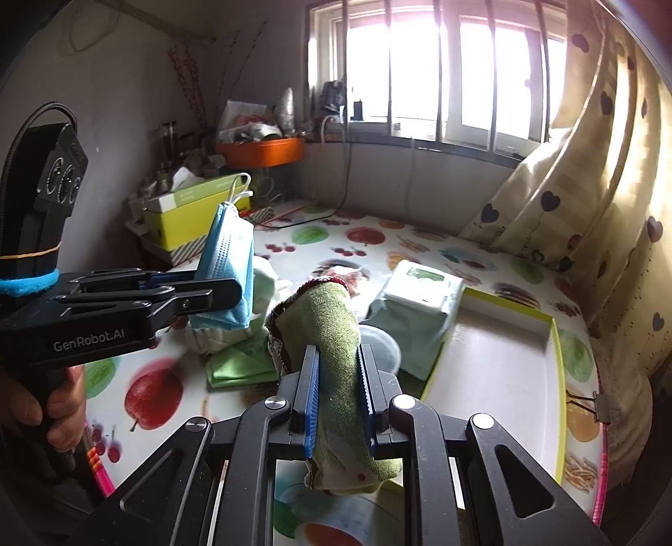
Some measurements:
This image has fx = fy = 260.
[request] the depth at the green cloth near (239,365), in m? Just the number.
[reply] 0.260
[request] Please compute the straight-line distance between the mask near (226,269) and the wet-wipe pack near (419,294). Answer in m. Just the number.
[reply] 0.192
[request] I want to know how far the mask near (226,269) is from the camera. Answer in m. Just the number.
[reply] 0.154
